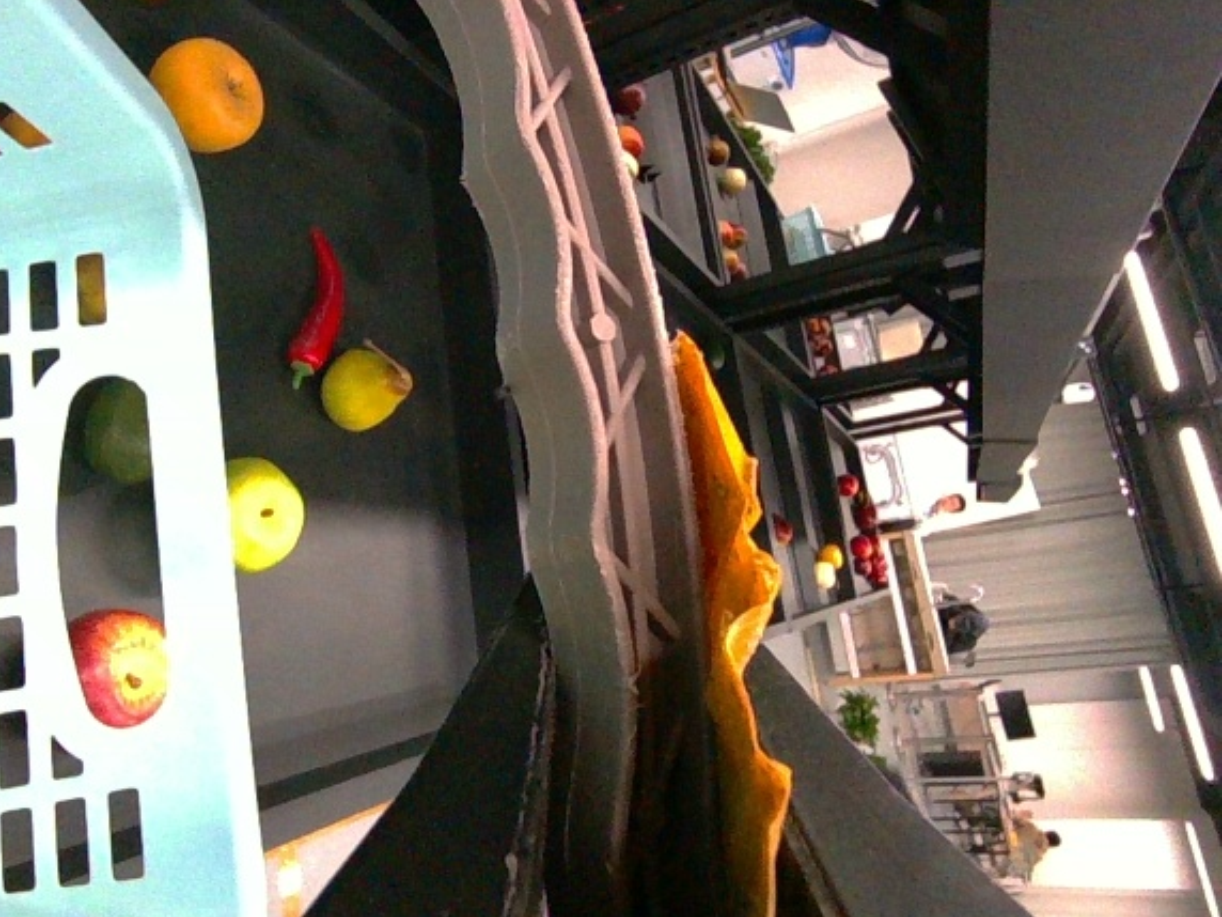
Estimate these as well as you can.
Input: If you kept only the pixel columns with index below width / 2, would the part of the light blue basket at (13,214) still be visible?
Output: Yes
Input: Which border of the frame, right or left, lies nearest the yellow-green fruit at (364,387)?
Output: Left
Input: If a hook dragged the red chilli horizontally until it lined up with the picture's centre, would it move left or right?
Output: Right
